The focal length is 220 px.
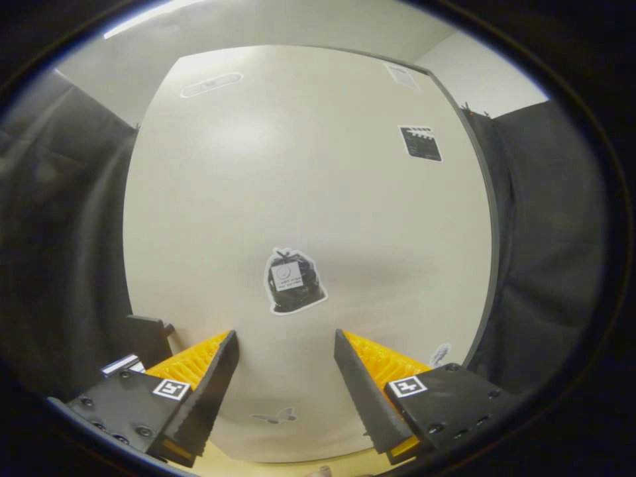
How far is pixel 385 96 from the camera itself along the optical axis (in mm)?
175

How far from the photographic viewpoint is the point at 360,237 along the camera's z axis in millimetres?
154

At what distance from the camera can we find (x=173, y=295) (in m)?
0.135

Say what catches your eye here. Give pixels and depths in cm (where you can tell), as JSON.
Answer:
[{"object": "clapperboard sticker", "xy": [420, 142], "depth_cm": 17.2}, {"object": "light wood-coloured strip", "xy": [273, 467]}, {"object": "faint butterfly sticker", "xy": [274, 420]}, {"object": "black bag sticker", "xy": [293, 281], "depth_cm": 14.6}]

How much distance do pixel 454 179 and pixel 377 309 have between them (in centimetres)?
15.5

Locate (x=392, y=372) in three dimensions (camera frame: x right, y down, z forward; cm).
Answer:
(4.0, 7.5, 8.4)

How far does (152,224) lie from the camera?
0.139 m

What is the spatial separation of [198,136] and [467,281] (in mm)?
283

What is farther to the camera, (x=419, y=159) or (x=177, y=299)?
(x=419, y=159)

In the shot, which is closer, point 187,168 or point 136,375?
point 136,375

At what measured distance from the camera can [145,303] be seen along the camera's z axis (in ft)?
0.431

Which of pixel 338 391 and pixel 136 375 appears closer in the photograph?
pixel 136 375

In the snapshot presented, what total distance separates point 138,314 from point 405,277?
22.7 cm

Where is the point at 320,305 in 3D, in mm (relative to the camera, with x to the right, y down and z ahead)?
(3, 54, 146)

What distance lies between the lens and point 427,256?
0.159 metres

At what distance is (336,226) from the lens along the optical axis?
15.3cm

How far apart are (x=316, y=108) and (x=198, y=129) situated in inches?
4.25

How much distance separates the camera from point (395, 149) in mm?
167
